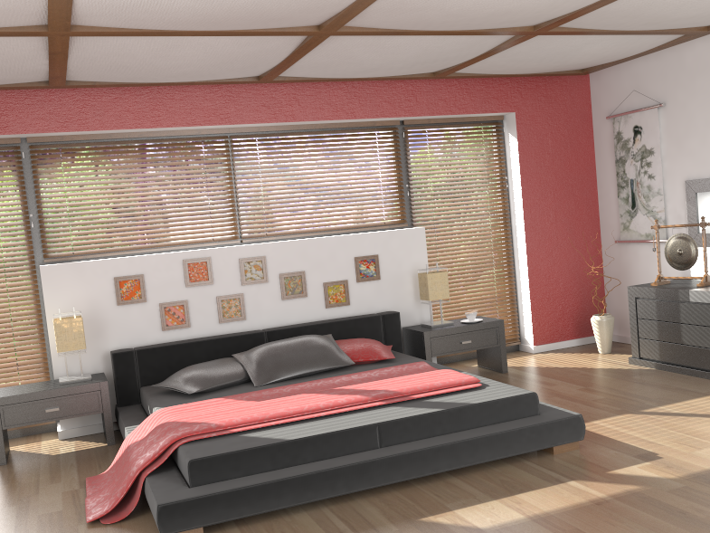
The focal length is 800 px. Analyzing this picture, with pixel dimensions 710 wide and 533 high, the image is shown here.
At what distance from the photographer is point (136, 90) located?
5795 millimetres

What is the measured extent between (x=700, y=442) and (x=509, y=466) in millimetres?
1012

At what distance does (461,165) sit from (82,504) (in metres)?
4.26

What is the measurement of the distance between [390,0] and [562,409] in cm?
230

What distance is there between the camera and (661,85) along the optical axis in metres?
6.33

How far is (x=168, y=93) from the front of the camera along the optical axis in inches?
231

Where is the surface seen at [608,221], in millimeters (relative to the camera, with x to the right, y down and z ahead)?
(2261, -404, 7111)

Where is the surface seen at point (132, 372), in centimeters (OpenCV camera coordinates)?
(-153, 73, 554)

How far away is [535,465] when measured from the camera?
3.97m

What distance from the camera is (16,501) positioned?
4254 mm

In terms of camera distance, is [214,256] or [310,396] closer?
[310,396]

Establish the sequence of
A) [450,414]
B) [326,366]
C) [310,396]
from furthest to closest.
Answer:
1. [326,366]
2. [310,396]
3. [450,414]

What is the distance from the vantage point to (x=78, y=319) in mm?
5305

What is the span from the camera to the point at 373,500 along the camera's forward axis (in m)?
3.71

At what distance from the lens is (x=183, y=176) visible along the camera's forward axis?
6098 mm

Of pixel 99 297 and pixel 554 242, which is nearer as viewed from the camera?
pixel 99 297

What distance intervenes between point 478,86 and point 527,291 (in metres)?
1.82

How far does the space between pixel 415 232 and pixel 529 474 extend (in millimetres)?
2948

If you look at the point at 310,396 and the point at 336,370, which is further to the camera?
the point at 336,370

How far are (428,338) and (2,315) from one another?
120 inches

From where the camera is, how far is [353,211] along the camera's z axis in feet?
21.8

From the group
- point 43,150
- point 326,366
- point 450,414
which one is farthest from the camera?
point 43,150

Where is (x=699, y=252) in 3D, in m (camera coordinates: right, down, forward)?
(2.66, -0.11, 6.13)
